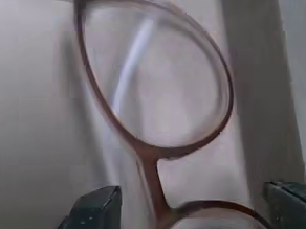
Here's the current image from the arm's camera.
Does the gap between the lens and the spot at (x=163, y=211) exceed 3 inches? yes
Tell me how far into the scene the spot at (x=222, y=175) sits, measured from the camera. Depth: 0.126 meters.
